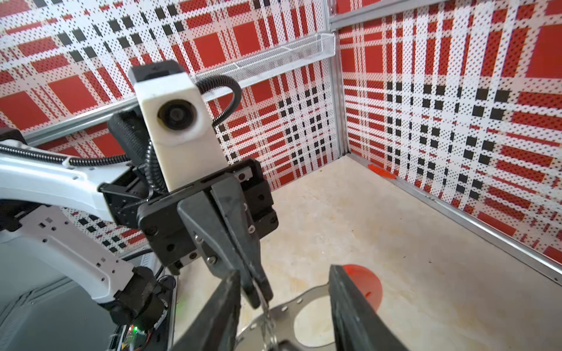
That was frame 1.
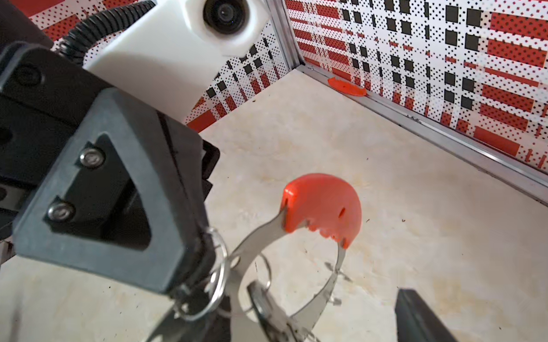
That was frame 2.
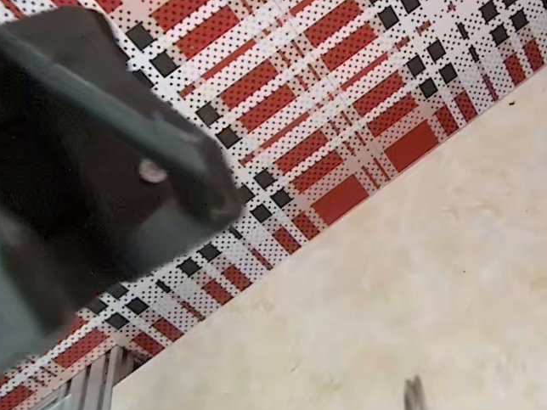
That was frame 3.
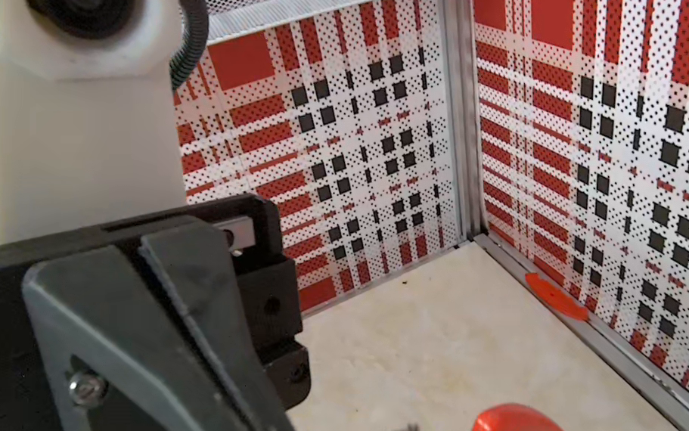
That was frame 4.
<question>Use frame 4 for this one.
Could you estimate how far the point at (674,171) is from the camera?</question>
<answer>Roughly 46.7cm</answer>
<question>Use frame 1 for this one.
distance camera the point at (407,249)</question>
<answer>Roughly 46.1cm</answer>
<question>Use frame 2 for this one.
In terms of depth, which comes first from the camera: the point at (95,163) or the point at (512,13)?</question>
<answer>The point at (95,163)</answer>
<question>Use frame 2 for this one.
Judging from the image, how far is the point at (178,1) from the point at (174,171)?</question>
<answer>Roughly 7.1cm</answer>
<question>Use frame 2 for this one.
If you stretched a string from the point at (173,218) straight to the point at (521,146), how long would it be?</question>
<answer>Roughly 49.2cm</answer>
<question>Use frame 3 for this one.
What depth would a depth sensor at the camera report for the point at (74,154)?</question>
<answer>Roughly 15.7cm</answer>
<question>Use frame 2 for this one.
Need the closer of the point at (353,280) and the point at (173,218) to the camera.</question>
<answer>The point at (173,218)</answer>
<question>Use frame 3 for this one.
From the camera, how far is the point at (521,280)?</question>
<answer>Roughly 45.6cm</answer>
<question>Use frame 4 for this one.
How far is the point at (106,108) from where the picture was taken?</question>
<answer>Roughly 13.5cm</answer>
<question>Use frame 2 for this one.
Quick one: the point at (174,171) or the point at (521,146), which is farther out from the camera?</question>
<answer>The point at (521,146)</answer>
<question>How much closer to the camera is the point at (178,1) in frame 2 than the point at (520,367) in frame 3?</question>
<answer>28.1cm</answer>
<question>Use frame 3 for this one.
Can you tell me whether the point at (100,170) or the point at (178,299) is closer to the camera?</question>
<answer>The point at (100,170)</answer>
